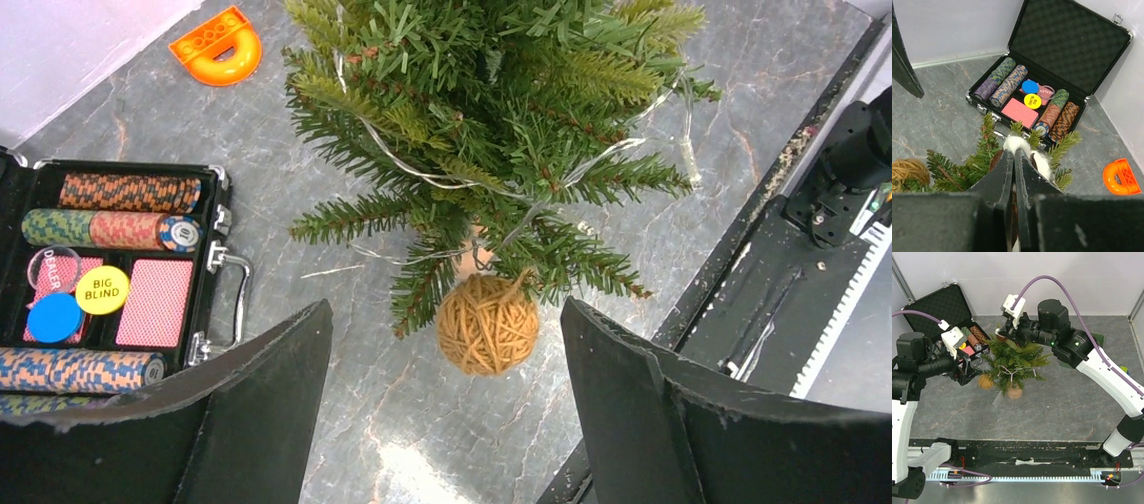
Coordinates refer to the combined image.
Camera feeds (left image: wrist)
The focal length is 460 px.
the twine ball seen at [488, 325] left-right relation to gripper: right
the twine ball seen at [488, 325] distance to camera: 21.9cm
